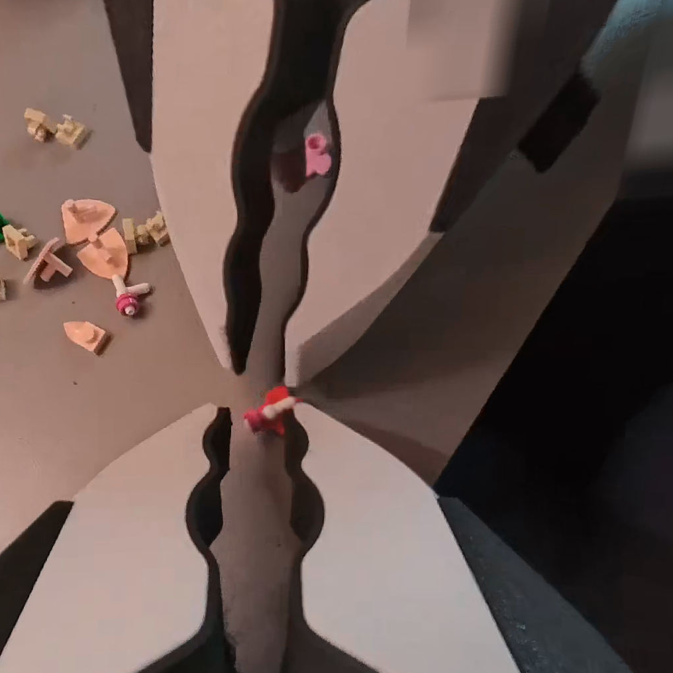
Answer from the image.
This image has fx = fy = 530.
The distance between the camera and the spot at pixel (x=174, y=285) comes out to 176 mm.
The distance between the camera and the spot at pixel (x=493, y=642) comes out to 67 mm.
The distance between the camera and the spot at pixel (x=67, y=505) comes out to 84 mm.
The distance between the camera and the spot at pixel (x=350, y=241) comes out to 121 mm.
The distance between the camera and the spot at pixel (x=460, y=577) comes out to 77 mm.
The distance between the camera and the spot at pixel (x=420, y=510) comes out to 91 mm.
